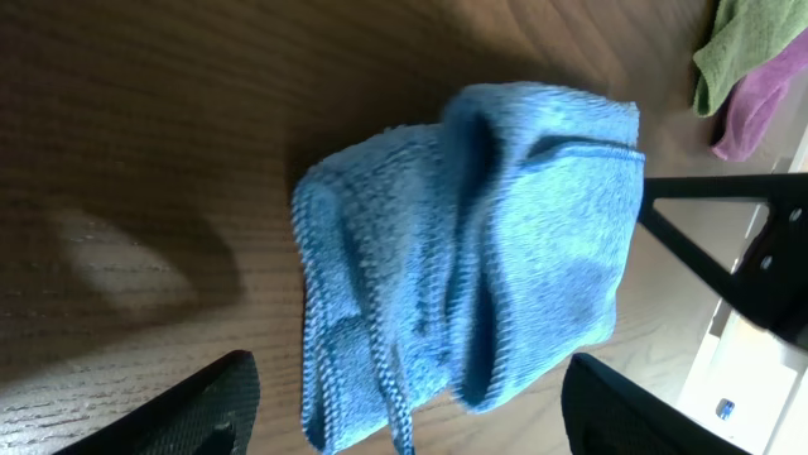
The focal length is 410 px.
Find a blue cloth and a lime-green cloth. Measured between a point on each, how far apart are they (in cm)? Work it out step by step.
Blue cloth: pixel (463, 216), depth ≈ 12.2 cm
Lime-green cloth: pixel (759, 24), depth ≈ 30.7 cm
Offset across the image ≈ 29.1 cm
Depth offset = 30.7 - 12.2 = 18.5 cm
Total distance = √(offset across the image² + depth offset²) = √(29.1² + 18.5²) = 34.5 cm
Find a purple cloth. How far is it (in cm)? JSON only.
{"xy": [761, 89], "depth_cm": 38.1}
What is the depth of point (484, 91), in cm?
12.2
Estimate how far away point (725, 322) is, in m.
1.03
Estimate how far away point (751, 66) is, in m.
0.33
